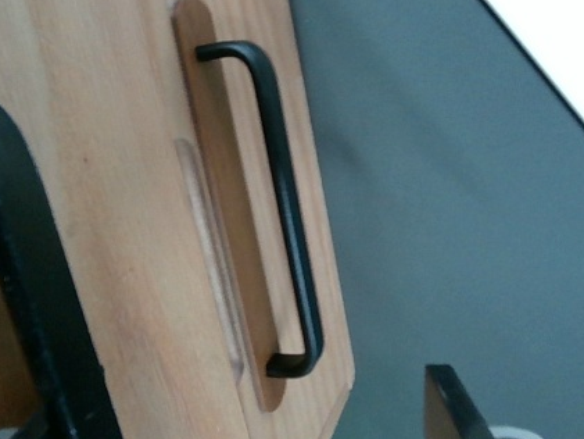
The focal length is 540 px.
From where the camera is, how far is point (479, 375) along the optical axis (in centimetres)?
38.8

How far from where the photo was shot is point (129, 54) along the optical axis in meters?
0.196

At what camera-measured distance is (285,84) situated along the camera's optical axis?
0.332 m

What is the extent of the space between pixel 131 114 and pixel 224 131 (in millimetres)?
68

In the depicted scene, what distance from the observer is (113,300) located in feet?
0.593

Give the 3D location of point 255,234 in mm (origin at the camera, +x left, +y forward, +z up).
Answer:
(19, 281, -7)

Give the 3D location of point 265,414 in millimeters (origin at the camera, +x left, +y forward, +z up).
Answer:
(14, 281, -100)

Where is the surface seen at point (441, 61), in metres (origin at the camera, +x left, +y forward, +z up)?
(-0.092, 0.324, 0.097)

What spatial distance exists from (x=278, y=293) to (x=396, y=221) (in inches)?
4.53

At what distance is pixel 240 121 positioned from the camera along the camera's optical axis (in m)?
0.274

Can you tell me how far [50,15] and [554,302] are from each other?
1.086ft

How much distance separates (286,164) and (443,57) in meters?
0.139

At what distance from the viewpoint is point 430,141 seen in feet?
1.127

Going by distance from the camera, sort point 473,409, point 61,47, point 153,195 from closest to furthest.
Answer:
1. point 473,409
2. point 61,47
3. point 153,195

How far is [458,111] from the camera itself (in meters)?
0.331

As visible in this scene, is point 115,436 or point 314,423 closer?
point 115,436

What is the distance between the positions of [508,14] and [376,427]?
0.322 meters

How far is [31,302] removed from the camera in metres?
0.108

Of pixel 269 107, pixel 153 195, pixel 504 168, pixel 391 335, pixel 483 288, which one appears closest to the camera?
pixel 153 195

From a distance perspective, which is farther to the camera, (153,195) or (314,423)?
(314,423)

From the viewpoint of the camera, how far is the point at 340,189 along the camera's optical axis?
37.9 cm

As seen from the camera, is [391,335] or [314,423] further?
[391,335]

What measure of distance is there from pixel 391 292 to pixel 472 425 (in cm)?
28.6
